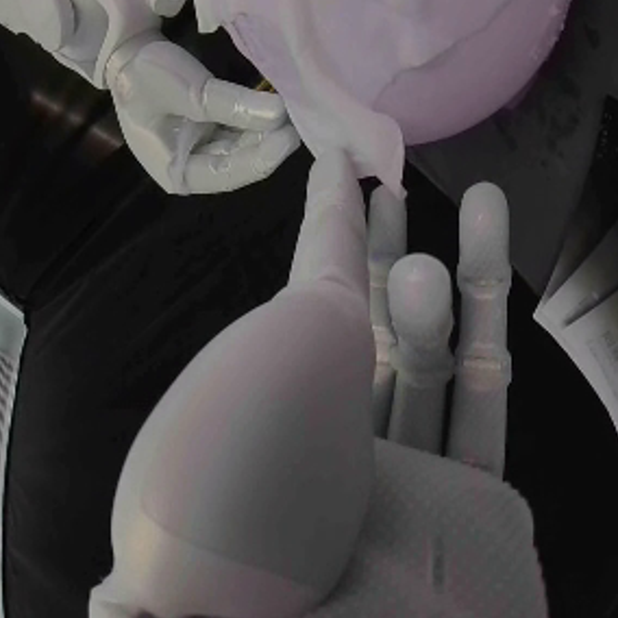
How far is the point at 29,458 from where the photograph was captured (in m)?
0.773

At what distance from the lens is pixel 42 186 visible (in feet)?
2.842

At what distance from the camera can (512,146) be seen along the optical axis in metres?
0.175

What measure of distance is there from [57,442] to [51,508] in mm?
188

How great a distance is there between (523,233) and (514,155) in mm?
55

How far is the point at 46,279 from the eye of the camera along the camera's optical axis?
1127 mm

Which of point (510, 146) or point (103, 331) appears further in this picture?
point (103, 331)

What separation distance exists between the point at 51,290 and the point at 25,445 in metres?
0.628

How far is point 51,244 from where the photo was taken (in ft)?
3.416

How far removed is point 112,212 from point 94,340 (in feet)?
1.774

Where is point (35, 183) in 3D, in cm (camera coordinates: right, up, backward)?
(-112.9, 40.4, -84.3)

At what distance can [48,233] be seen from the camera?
1005 mm

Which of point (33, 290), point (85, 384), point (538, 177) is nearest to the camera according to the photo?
point (538, 177)

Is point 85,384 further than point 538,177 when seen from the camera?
Yes

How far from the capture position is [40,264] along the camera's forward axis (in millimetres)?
1061

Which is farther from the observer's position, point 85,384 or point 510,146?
point 85,384

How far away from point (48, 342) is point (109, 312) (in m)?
0.456

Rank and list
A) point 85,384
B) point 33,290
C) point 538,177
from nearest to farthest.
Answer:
point 538,177
point 85,384
point 33,290

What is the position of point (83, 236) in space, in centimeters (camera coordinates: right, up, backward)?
(-105.7, 26.4, -111.3)

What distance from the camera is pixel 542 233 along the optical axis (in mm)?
185

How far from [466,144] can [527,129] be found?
6.4cm

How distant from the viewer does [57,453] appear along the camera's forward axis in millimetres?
740

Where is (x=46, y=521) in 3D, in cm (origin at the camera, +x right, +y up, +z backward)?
(-85.8, -60.1, -65.2)
